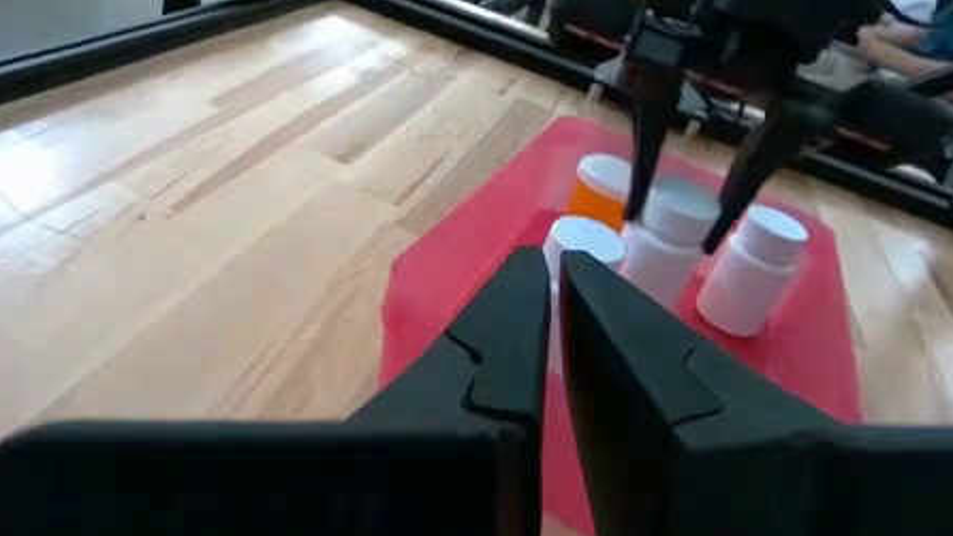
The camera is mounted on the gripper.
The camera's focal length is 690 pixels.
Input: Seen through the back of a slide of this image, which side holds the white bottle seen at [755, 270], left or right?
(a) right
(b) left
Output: b
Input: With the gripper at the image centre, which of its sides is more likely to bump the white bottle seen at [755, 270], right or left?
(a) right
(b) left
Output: a
